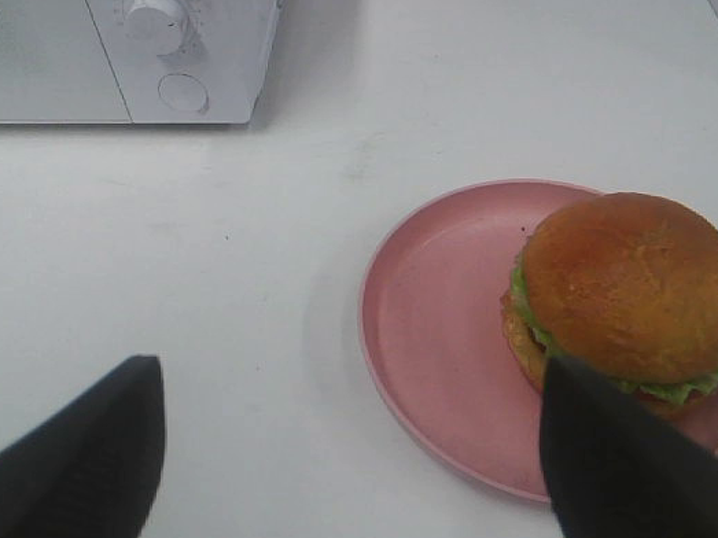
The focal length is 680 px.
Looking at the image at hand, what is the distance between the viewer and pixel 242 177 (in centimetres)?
50.7

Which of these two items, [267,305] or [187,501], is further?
[267,305]

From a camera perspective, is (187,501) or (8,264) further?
(8,264)

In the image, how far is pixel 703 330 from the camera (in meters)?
0.306

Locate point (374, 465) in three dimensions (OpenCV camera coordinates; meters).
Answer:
(0.008, 0.102, 0.366)

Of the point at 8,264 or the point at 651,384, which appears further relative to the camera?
the point at 8,264

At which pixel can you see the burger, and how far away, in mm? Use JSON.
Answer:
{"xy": [637, 293], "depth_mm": 310}

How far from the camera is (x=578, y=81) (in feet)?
1.833

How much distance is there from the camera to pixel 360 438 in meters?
0.376

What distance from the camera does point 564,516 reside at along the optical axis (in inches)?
4.57

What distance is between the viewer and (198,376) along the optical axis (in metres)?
0.405

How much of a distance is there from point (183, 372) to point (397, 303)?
0.436ft

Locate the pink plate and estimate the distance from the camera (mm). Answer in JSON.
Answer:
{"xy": [444, 334], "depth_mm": 409}

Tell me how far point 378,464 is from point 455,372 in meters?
0.068

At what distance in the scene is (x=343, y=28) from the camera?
62.2cm

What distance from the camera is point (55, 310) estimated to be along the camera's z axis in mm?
439

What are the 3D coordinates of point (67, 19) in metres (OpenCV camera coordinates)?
(-0.196, -0.168, 0.456)

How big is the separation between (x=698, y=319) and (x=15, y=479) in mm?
293

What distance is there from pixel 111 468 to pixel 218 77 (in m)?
0.430
